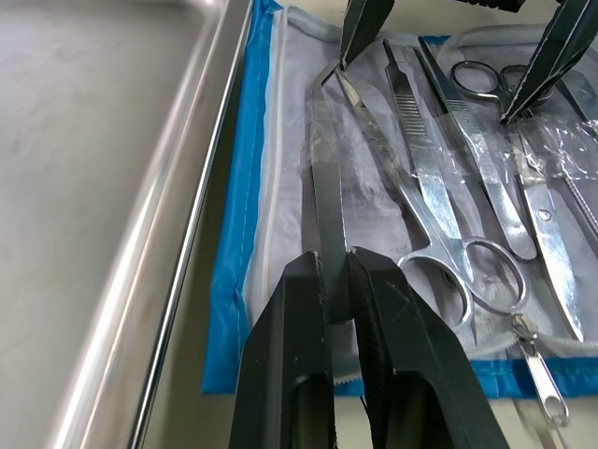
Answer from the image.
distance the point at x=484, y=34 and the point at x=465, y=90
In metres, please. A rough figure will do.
About 0.05 metres.
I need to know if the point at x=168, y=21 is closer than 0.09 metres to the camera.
No.
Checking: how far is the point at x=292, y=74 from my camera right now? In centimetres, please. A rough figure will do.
About 16 centimetres.
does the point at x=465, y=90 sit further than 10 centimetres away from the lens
Yes.
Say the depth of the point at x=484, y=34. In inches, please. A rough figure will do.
About 7 inches.
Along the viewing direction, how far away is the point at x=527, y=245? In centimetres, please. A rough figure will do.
About 12 centimetres.
